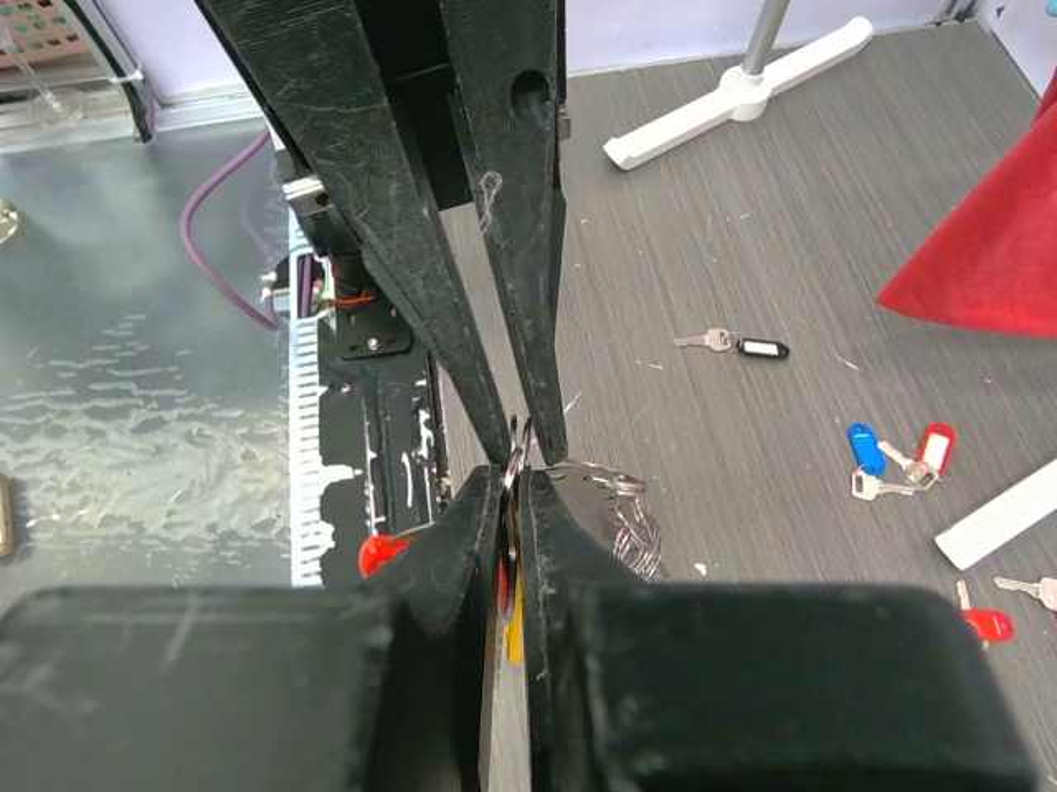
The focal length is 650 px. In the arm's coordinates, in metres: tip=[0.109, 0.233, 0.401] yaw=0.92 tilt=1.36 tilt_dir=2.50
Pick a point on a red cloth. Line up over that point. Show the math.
Red cloth: at (981, 273)
Going straight down, the gripper lands at: (521, 662)
Offset right in the image ~ 0.295 m
Offset up in the image ~ 0.212 m
Image right, in the arm's axes = (cos(yaw), sin(yaw)) = (cos(0.92), sin(0.92)) = (0.606, 0.796)
Image up, in the arm's axes = (-sin(yaw), cos(yaw)) = (-0.796, 0.606)
Move = offset right * image right + offset up * image up = 0.295 * (0.606, 0.796) + 0.212 * (-0.796, 0.606) = (0.010, 0.363) m
New position = tip + move = (0.109, 0.233) + (0.010, 0.363) = (0.119, 0.596) m
Distance to move = sqrt(0.010**2 + 0.363**2) = 0.363 m
Lined up before moving (within 0.02 m)? 0.363 >= 0.02, so no
